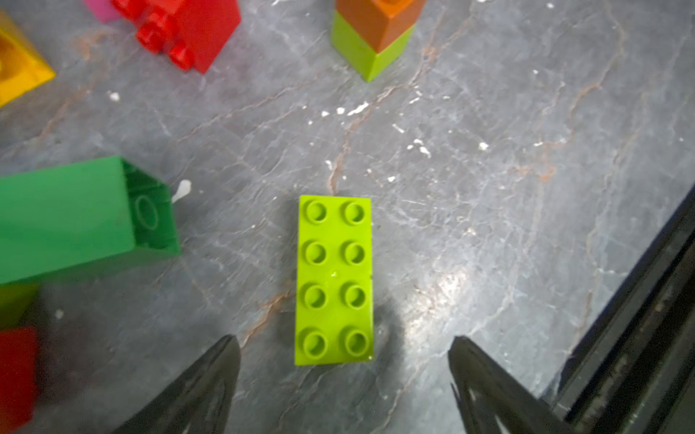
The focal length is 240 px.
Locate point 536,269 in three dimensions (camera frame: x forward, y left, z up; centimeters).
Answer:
(13.9, -11.0, -2.7)

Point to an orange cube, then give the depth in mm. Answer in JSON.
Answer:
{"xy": [379, 14], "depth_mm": 106}

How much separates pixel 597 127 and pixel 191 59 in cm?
25.0

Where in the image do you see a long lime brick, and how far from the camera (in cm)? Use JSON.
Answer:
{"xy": [334, 280], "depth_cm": 10.1}

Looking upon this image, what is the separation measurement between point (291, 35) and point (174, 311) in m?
0.146

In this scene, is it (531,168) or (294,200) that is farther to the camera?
(531,168)

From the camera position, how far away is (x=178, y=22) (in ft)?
0.326

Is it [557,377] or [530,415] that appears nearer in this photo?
[530,415]

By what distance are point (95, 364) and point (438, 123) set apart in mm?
195

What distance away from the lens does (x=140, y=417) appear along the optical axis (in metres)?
0.061

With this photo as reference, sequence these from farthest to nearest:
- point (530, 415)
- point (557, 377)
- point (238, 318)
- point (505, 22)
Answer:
1. point (505, 22)
2. point (557, 377)
3. point (238, 318)
4. point (530, 415)

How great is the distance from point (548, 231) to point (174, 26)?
0.213 m

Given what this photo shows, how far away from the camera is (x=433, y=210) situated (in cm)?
13.5

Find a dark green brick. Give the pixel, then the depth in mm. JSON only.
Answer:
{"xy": [75, 217], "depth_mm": 78}

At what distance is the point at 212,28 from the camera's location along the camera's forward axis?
117 mm

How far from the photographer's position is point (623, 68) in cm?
17.9

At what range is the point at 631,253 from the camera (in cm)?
15.2

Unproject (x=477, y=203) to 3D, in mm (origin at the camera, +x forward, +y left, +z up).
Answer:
(140, -76, 8)

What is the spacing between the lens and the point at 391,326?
12.0 cm

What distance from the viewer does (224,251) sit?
113mm
